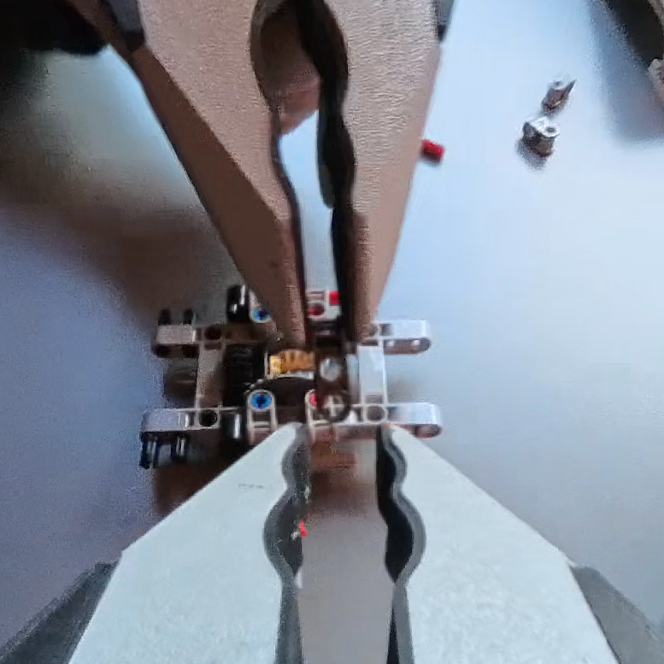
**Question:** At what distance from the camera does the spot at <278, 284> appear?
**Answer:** 14.9 centimetres

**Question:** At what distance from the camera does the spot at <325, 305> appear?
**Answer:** 21.4 centimetres

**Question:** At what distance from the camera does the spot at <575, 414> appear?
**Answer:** 22.5 centimetres

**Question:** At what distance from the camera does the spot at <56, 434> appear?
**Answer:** 21.3 centimetres

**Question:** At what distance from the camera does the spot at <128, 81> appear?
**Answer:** 32.7 centimetres

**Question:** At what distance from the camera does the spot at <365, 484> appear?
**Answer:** 20.5 centimetres

